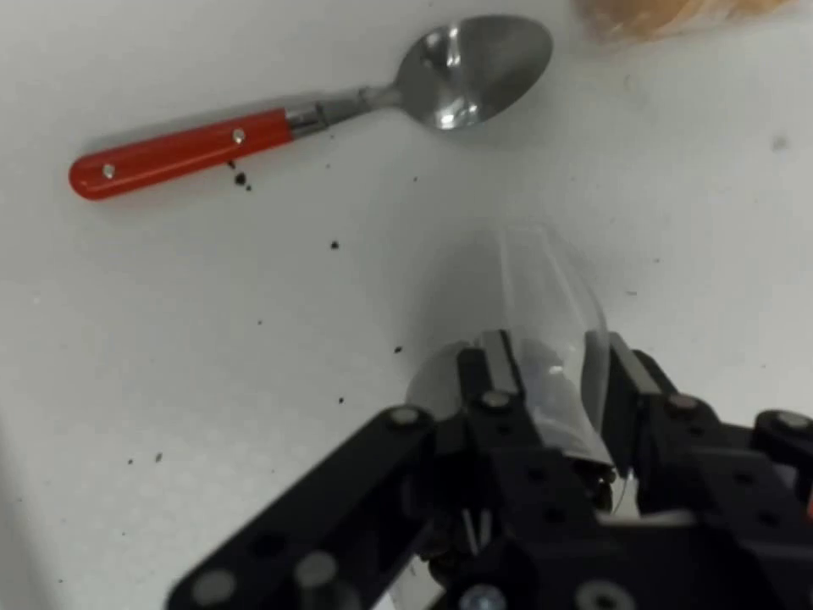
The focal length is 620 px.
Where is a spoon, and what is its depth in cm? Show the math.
Location: (306, 120)
Edge pixels: (107, 199), (552, 42)
Span in pixels = √((552 − 107)² + (199 − 42)²) = 472 px
True span ≈ 18.6 cm
Depth = focal length × true span / span in pixels = 620 × 18.6 / 472 = 24.4 cm
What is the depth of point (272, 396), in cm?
27.1
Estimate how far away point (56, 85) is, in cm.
23.9
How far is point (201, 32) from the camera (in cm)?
24.4
